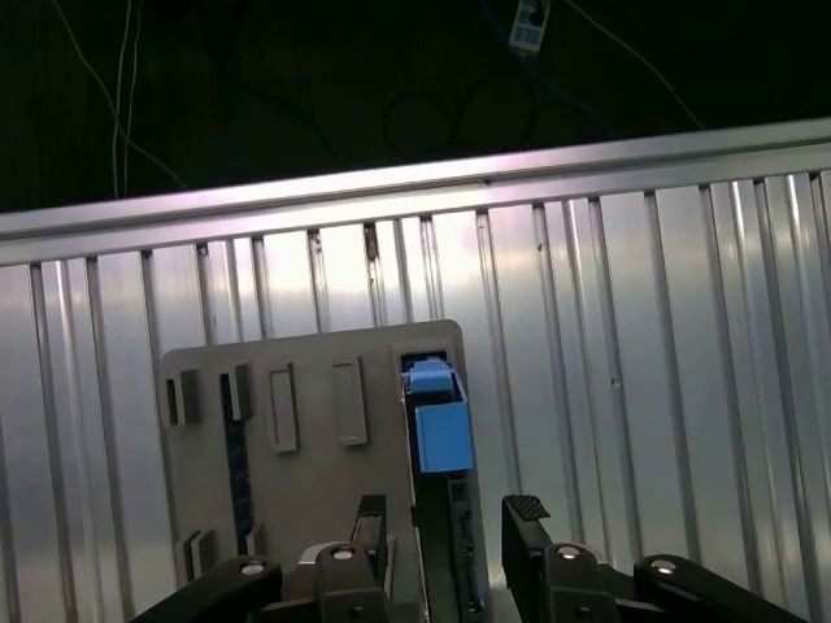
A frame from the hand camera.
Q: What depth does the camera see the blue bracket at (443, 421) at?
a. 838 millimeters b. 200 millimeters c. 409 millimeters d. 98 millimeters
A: b
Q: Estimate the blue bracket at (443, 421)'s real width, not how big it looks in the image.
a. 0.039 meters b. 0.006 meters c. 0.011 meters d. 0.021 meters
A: d
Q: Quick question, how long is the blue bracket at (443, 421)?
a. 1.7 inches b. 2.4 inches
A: a
